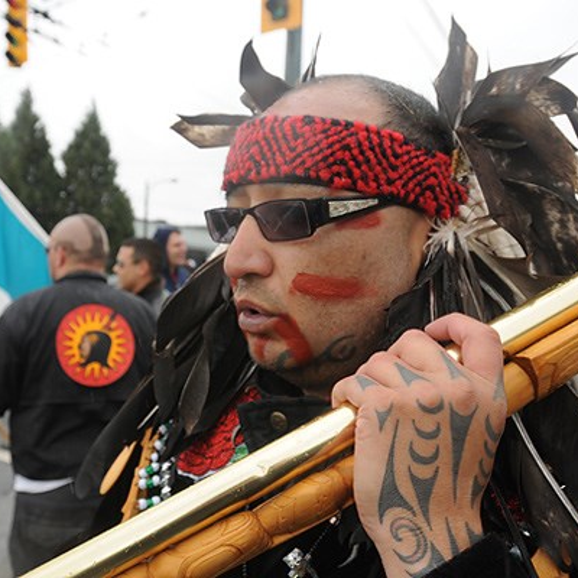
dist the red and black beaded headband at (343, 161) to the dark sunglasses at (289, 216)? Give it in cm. Approx. 5.8 centimetres
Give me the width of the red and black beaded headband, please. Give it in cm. Approx. 5.0 centimetres
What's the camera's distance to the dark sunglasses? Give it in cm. Approx. 76.8 centimetres
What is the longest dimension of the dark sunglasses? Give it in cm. Approx. 14.2 centimetres
